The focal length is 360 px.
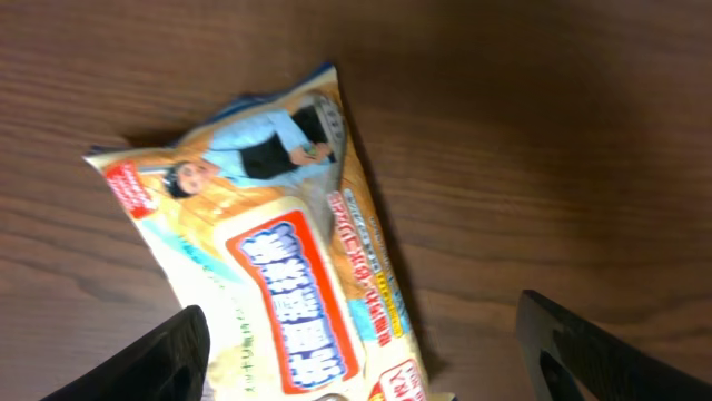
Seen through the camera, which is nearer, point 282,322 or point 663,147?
point 282,322

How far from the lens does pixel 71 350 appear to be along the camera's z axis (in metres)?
0.205

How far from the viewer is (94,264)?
203 millimetres

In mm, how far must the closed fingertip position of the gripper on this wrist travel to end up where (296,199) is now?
81

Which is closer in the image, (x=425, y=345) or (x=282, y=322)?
(x=282, y=322)

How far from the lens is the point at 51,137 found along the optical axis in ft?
0.647

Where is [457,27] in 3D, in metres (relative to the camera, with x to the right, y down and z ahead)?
(0.062, -0.101, 0.212)

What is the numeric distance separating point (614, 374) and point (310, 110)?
147 millimetres

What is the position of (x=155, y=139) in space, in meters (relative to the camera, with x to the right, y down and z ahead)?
(-0.111, -0.033, 0.202)

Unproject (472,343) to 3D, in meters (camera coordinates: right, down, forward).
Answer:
(0.074, 0.090, 0.223)

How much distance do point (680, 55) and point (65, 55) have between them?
1.194 ft

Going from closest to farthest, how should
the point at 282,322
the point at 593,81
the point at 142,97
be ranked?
the point at 282,322
the point at 142,97
the point at 593,81

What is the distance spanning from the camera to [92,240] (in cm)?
20.2

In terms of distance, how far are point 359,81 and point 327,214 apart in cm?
8.6

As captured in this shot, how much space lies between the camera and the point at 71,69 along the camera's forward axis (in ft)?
0.644

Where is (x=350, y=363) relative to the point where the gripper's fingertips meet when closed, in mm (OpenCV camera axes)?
(-1, 46, 82)

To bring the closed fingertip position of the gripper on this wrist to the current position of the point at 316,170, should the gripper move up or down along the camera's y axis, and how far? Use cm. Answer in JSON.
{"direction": "up", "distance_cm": 4.8}

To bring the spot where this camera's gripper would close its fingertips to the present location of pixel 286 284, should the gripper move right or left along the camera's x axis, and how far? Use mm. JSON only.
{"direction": "left", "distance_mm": 30}

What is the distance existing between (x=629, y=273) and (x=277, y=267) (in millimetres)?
222

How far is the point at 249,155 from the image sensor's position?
0.531ft

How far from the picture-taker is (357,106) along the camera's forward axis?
0.210 m

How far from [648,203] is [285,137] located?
23.0 centimetres

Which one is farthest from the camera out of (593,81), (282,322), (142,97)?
(593,81)

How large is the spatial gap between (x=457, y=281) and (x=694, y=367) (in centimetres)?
17.2

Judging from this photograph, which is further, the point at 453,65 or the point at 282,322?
the point at 453,65

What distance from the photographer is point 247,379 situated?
0.177 metres

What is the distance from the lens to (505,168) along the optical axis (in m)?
0.219
